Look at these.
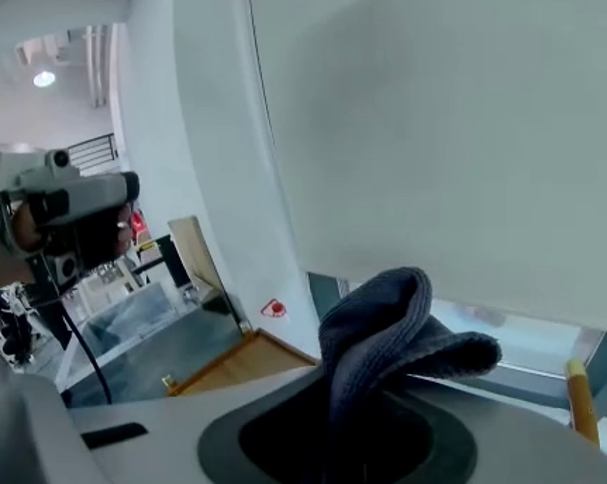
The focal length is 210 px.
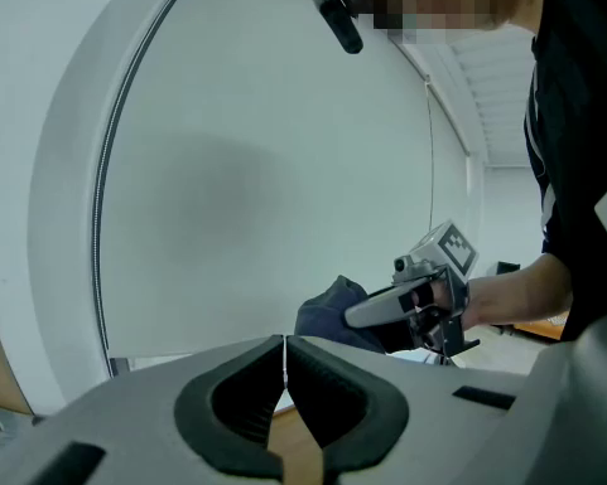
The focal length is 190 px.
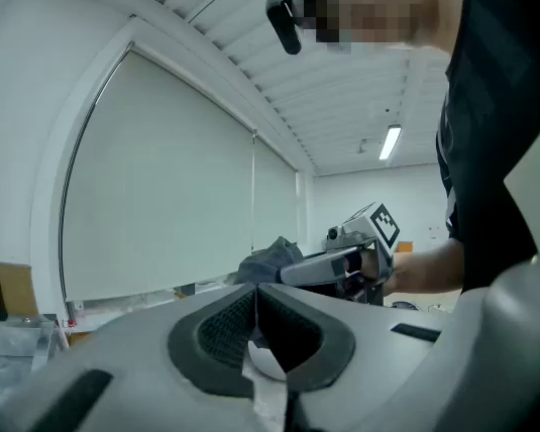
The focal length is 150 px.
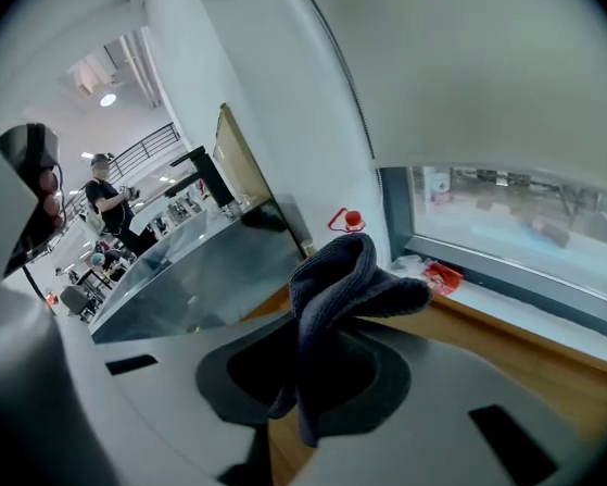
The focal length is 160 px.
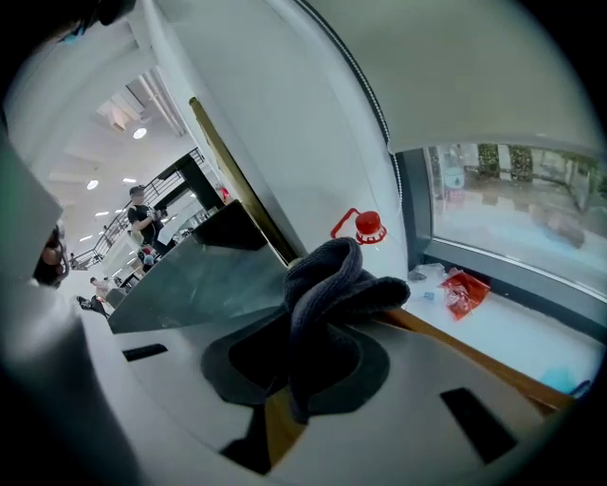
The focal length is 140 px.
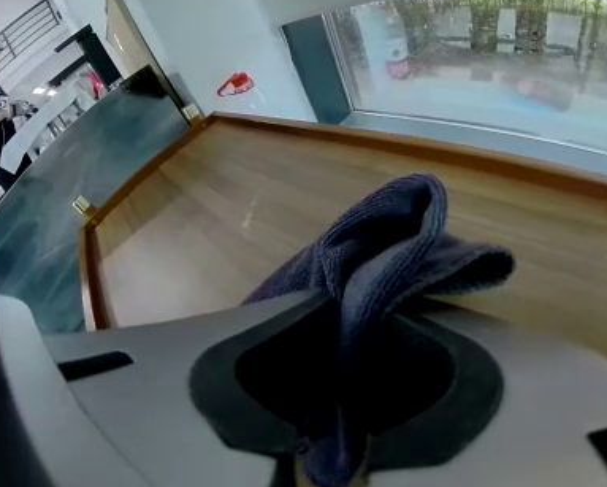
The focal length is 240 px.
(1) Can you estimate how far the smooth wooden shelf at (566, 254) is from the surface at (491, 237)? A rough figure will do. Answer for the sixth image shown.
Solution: 46 mm.
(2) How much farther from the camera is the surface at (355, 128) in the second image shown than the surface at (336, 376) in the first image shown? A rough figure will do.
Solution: 613 mm.
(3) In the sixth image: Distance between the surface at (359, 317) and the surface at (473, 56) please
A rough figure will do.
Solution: 590 mm.
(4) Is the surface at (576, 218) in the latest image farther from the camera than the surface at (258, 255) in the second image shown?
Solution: No.
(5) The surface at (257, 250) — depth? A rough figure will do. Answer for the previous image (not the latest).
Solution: 163 mm.
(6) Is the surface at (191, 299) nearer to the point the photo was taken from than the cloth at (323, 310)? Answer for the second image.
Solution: No.
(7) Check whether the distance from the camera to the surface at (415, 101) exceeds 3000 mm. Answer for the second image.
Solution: No.
